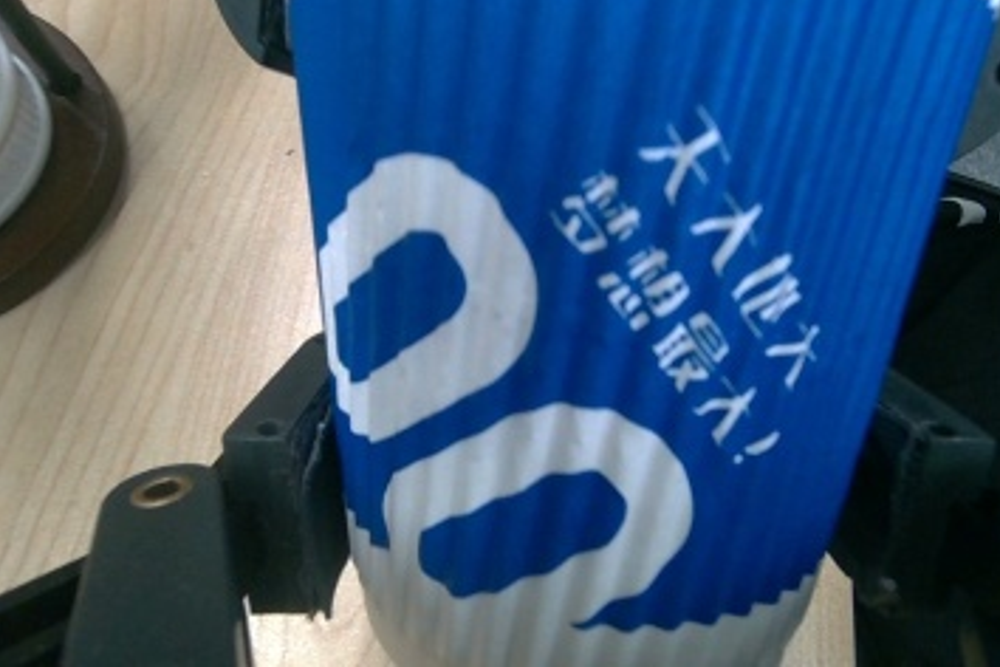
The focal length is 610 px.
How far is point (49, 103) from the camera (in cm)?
16.4
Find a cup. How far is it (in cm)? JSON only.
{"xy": [628, 170], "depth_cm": 4.4}
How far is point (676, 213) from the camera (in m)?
0.045
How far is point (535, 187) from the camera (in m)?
0.045
